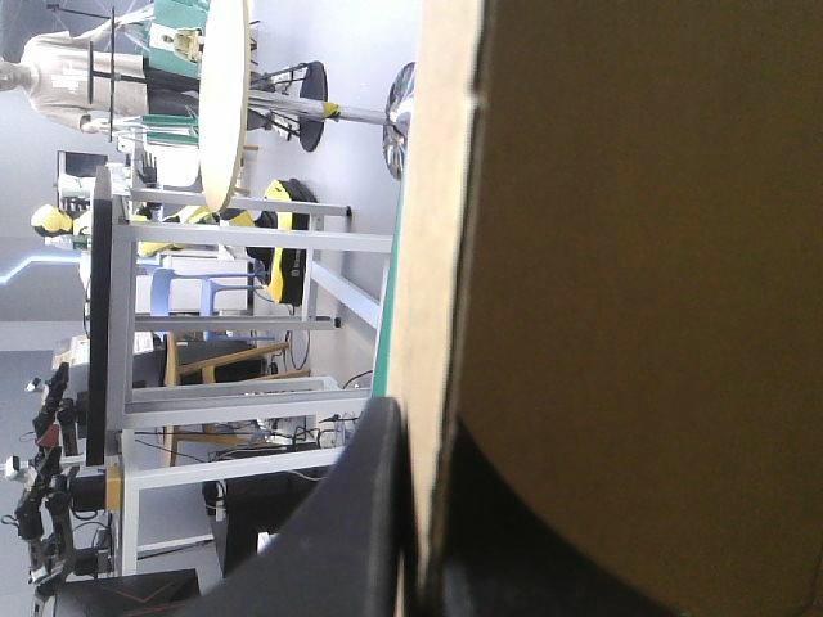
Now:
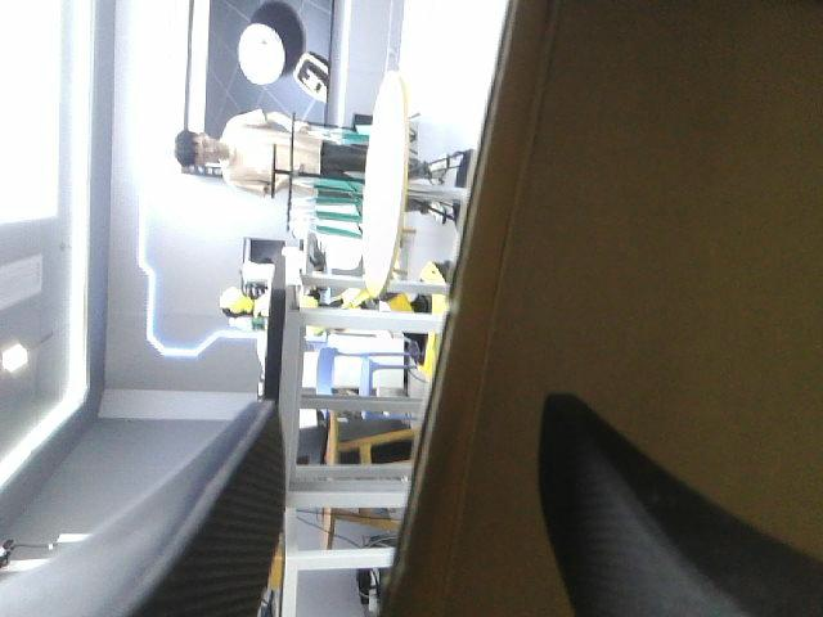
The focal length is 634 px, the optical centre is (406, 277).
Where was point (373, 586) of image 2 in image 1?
[220, 498]
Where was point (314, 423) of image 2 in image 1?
[150, 348]
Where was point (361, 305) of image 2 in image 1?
[200, 222]
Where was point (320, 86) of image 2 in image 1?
out of view
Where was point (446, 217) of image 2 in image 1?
[291, 133]
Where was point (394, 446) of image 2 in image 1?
[238, 366]
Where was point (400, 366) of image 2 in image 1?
[244, 287]
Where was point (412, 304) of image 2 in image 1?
[255, 221]
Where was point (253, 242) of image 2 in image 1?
[70, 156]
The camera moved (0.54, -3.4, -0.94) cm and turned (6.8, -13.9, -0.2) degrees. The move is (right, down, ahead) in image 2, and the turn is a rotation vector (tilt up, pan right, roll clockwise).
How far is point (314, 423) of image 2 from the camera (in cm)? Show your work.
In image 1: (150, 348)
Lens distortion: small
Without the rotation = (150, 348) rotated by (-6.8, 13.9, 0.2) degrees = (312, 418)
Parallax in y = 418 - 423 = -5 px, too small to triangulate
Depth by eye ≈ 371.5 cm
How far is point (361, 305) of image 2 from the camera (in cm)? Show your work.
In image 1: (200, 222)
Lens distortion: small
Without the rotation = (200, 222) rotated by (-6.8, 13.9, 0.2) degrees = (361, 298)
Parallax in y = 298 - 305 = -7 px, too small to triangulate
Depth by eye ≈ 341.1 cm
